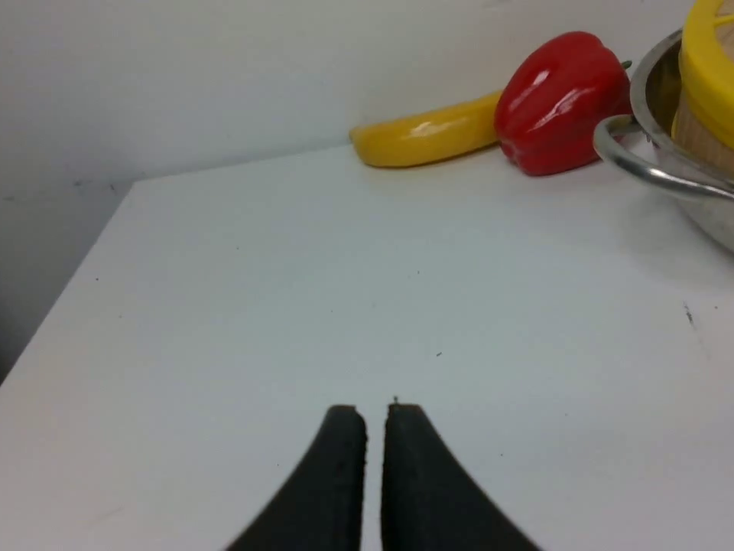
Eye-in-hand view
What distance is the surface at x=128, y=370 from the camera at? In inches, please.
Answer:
I'd say 15.4 in.
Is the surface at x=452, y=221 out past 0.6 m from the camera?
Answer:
No.
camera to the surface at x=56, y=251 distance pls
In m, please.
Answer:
It's 0.654 m away.
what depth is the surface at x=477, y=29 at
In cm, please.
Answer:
51.5 cm, roughly.
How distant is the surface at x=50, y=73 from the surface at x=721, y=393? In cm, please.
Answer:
approx 51.2 cm
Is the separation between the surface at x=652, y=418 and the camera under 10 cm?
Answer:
No.
